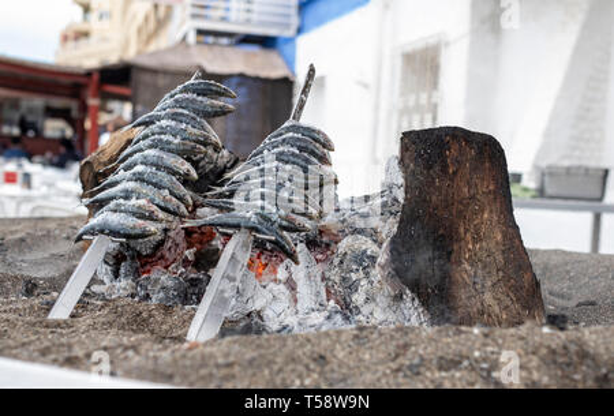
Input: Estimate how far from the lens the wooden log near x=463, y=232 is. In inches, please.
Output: 52.2 in
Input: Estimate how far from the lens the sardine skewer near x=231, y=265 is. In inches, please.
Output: 50.3 in
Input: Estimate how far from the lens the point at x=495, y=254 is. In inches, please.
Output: 52.7 in
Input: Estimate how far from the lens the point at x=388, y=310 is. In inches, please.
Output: 54.1 in
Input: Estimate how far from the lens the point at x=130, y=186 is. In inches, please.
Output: 54.6 in
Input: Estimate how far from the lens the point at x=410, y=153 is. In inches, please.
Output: 53.0 in
